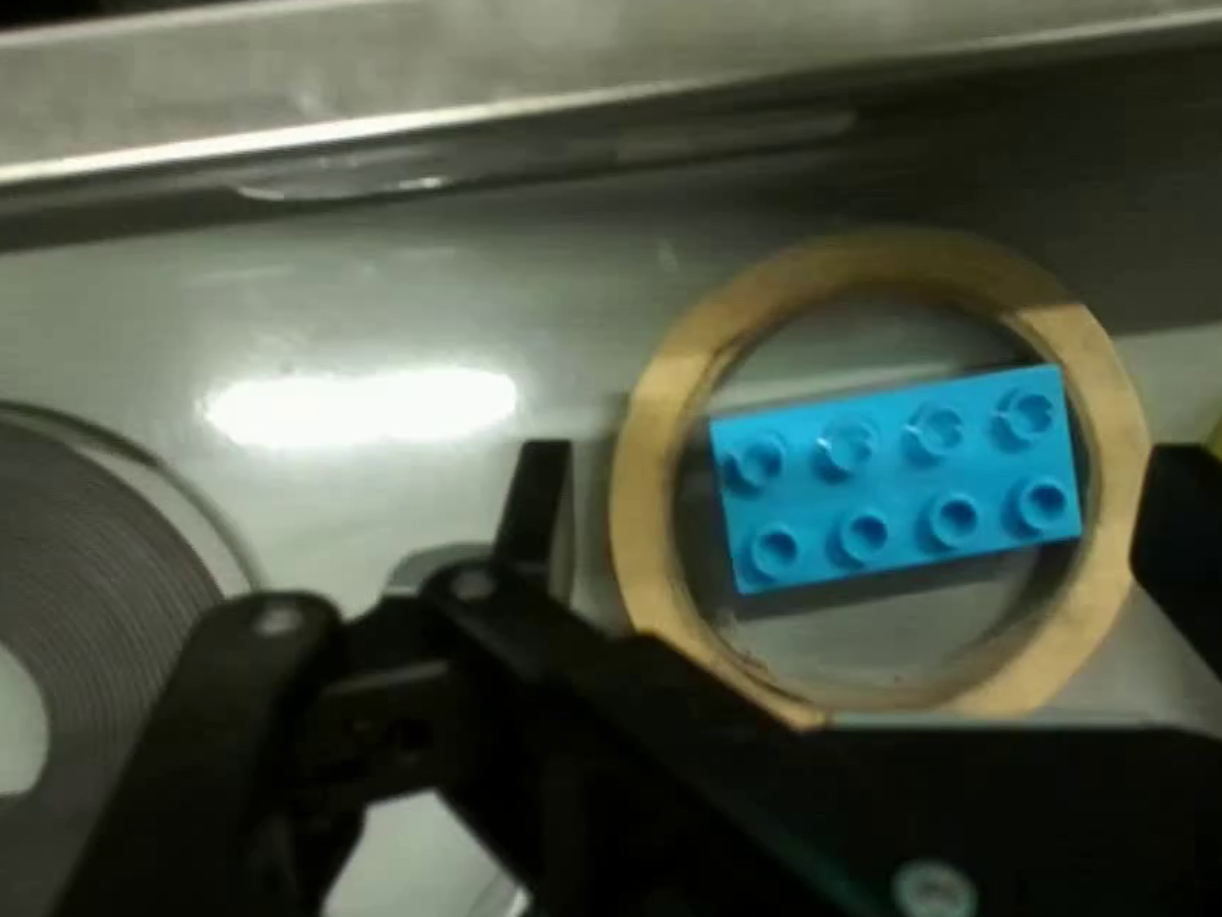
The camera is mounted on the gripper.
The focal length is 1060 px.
I'm curious, is the light-blue eight-stud toy brick near column 901, row 476 wider than 2 cm?
=> yes
Image-space vertical direction needed to move the light-blue eight-stud toy brick near column 901, row 476 onto the open drawer near column 607, row 58: up or down?
=> up
Direction check: does moving the light-blue eight-stud toy brick near column 901, row 476 to the open drawer near column 607, row 58 mean going left or right in the image?
=> left
